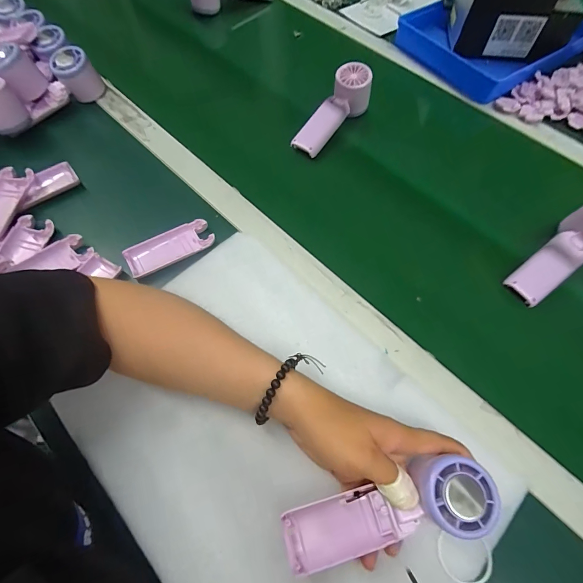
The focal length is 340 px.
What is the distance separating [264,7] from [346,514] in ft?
2.932

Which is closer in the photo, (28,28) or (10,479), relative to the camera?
(10,479)

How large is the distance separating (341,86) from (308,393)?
0.464 m

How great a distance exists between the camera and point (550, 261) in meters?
0.404

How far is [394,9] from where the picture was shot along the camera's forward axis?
69.1 cm

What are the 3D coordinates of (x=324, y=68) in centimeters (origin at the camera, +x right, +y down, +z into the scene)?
(10.2, -68.8, 105.7)

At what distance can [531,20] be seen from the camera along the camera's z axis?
56.0cm

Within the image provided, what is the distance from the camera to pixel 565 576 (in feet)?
0.958

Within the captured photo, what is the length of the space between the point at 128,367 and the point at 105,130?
0.413 m

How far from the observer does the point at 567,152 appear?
20.50 inches

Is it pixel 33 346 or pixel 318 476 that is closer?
pixel 33 346

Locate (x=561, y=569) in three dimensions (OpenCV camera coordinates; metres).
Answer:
(0.233, 0.239, 0.295)

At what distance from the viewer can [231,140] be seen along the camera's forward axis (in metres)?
1.512

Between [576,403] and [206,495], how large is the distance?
60.2 centimetres

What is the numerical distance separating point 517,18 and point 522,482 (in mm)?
686

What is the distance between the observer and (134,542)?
0.285 m

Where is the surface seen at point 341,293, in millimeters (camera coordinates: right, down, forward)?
(59, 3, 406)

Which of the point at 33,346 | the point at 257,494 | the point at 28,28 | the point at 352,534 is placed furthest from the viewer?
the point at 28,28

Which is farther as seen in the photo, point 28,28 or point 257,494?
point 28,28

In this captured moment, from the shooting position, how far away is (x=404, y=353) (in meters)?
0.374

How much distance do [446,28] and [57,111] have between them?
703 mm

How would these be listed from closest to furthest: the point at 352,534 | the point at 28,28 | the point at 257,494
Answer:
the point at 352,534 → the point at 257,494 → the point at 28,28

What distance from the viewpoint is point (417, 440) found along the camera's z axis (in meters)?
0.278
